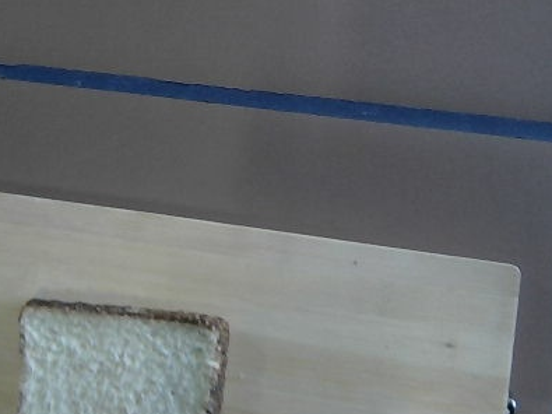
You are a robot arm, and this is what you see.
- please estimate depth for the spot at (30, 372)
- 356 mm
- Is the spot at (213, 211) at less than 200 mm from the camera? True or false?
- false
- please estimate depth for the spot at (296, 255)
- 344 mm
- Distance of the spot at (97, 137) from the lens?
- 379 mm
